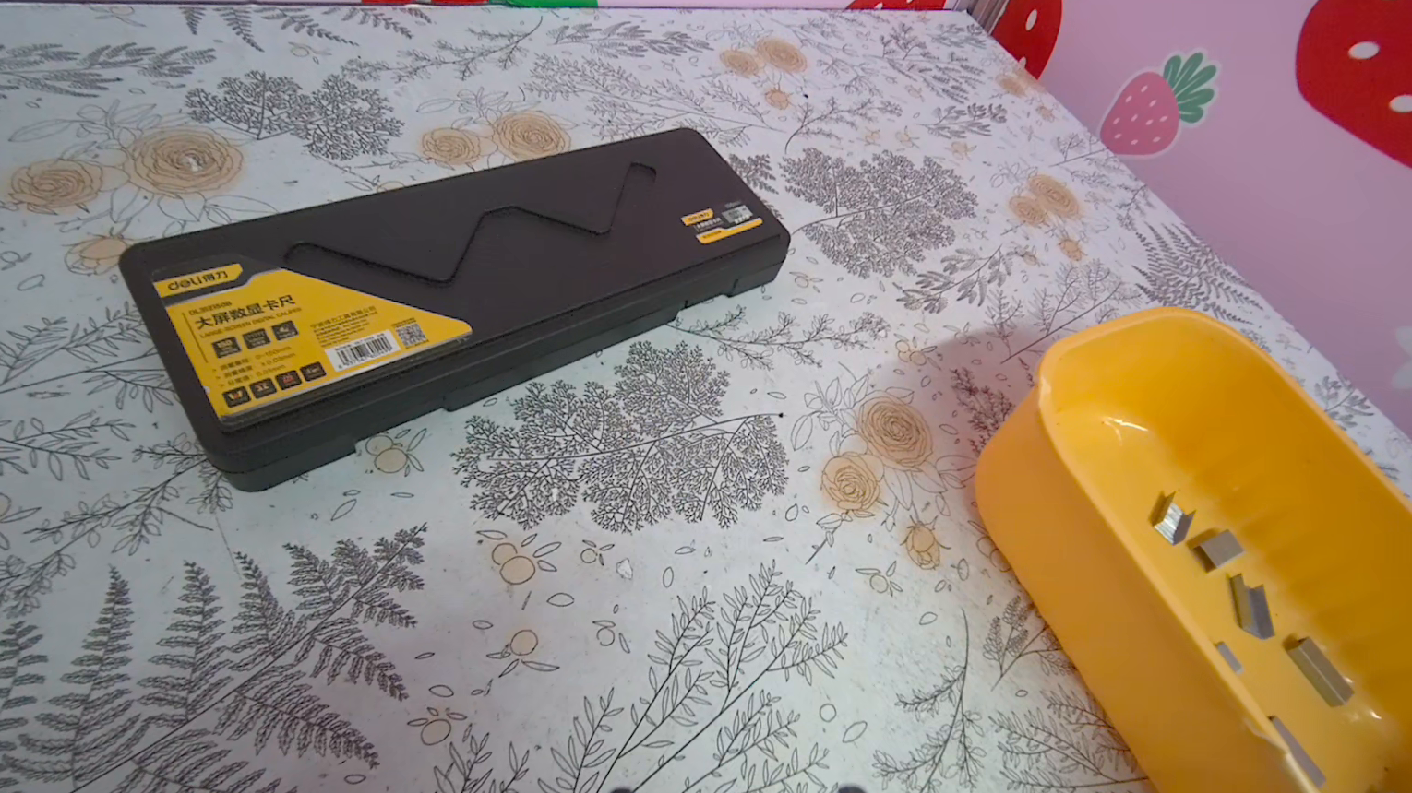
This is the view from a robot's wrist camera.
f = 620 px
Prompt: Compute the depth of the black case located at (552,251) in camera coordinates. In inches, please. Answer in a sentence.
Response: The black case located at (552,251) has a depth from the camera of 10.2 in.

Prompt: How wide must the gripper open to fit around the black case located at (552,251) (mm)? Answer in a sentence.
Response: The physical width of the black case located at (552,251) comes out to 90 mm.

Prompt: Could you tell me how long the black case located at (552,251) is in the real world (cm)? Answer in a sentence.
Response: Tip to tip, the black case located at (552,251) measures about 24.1 cm.

